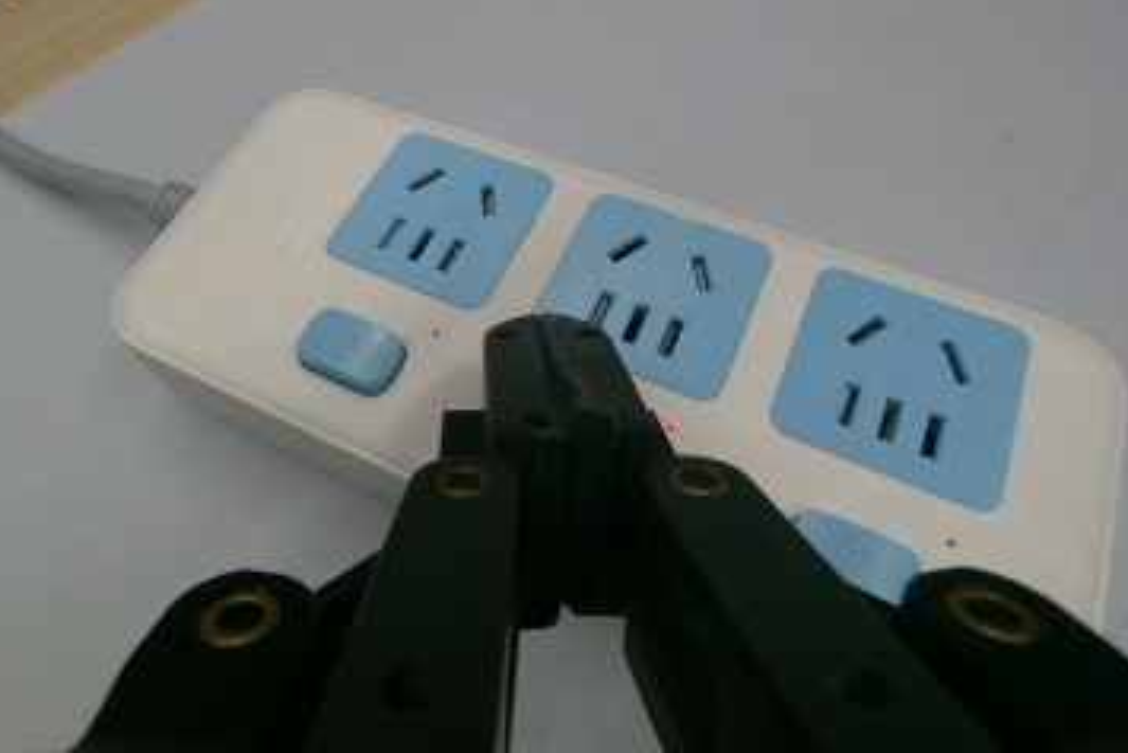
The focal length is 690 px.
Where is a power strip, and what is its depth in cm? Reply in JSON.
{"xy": [910, 408], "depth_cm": 10.8}
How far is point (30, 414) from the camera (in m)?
0.152
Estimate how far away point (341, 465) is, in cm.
12.6
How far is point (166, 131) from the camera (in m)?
0.192
